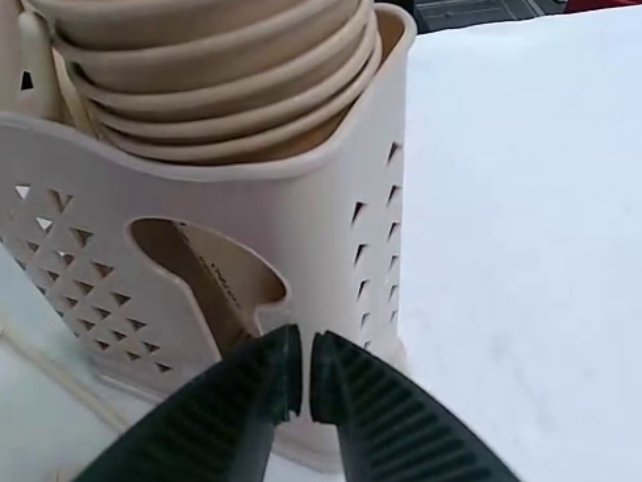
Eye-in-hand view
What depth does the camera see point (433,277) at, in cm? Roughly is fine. 30 cm
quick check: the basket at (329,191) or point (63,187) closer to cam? the basket at (329,191)
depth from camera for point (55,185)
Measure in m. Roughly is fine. 0.17 m
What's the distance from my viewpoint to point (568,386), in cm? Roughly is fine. 25 cm
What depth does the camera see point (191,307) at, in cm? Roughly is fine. 19 cm
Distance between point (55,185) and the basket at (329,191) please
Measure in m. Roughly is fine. 0.08 m
